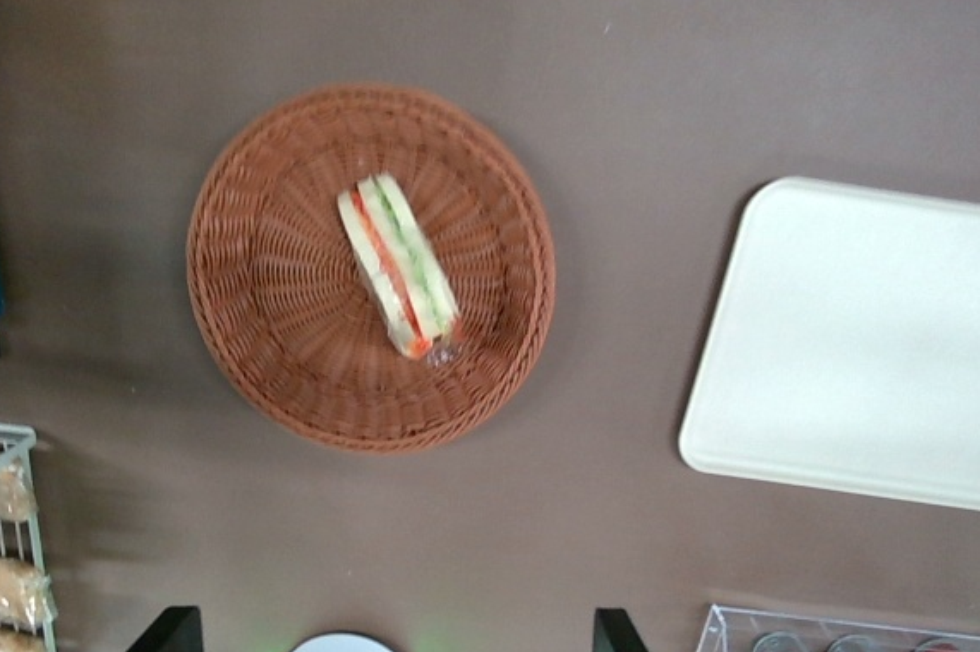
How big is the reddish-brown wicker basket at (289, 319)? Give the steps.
Physical size ≈ 28.9 cm
Opposite edges: (370, 84), (370, 450)
Size in the image = 450 - 84 = 366 px
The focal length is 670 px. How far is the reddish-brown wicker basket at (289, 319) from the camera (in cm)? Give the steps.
Distance = focal length × physical size / size in the image = 670 × 28.9 / 366 = 52.9 cm
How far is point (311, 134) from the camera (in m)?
0.51
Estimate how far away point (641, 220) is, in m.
0.56
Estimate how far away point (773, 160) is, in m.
0.53
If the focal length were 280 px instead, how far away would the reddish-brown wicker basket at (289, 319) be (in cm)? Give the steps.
Distance = focal length × physical size / size in the image = 280 × 28.9 / 366 = 22.1 cm
